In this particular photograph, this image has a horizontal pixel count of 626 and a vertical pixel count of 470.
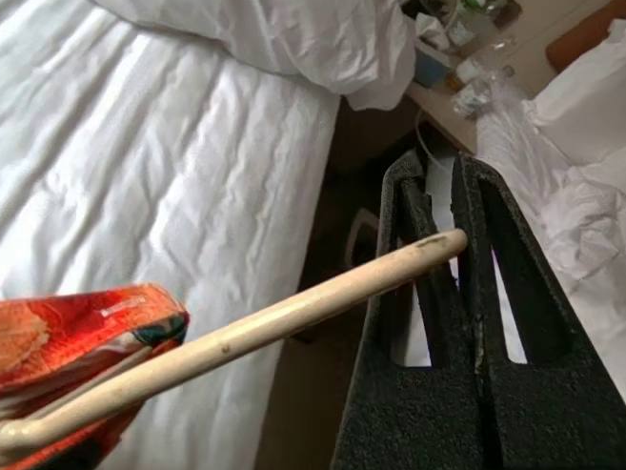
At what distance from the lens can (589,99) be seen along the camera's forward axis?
170.3cm

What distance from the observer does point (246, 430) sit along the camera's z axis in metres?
0.70

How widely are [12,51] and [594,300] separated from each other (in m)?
1.08

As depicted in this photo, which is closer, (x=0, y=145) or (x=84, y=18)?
(x=0, y=145)

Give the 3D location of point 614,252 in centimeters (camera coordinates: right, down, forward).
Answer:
(70.9, 4.2, 138.9)

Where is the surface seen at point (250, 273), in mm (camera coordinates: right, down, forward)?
(-77, 46, 804)

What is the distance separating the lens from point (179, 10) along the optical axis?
0.86 meters

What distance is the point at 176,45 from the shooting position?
910 mm

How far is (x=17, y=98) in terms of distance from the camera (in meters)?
0.71

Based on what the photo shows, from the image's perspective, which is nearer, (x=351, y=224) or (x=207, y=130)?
(x=207, y=130)

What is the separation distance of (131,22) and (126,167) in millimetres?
246

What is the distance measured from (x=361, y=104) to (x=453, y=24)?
713mm

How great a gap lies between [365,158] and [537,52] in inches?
24.92

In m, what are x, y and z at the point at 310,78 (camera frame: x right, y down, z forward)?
(-0.004, -0.261, 1.029)

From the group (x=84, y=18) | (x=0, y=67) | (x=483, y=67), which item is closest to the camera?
(x=0, y=67)

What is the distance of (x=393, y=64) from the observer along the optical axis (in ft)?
3.56

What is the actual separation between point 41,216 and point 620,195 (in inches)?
52.90

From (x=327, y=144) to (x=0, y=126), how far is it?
53.6 cm

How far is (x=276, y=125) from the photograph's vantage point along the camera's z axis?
0.97m

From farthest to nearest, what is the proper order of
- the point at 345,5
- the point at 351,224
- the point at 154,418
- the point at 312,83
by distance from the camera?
the point at 351,224, the point at 312,83, the point at 345,5, the point at 154,418

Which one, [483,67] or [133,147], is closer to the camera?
[133,147]

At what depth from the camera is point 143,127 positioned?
800 mm

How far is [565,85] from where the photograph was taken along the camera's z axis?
173.8 centimetres
